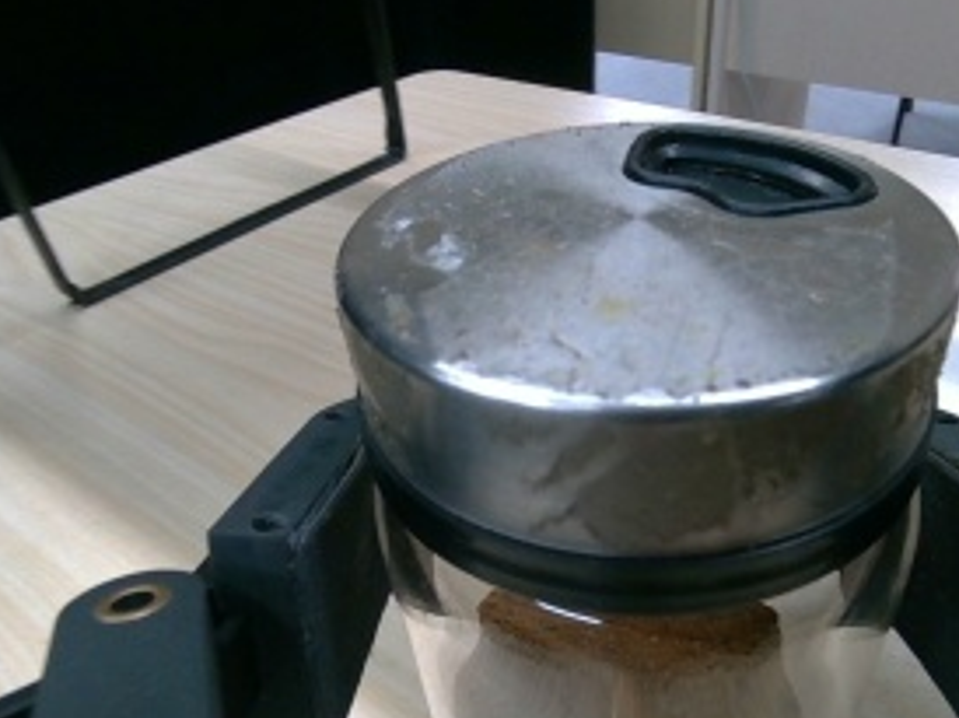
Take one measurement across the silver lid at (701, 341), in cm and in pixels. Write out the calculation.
Actual size ≈ 4.1 cm
Edges: (348, 341), (943, 341)
Size in pixels = 943 - 348 = 595 px
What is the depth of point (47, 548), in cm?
21.5
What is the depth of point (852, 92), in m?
2.346
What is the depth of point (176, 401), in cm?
26.7
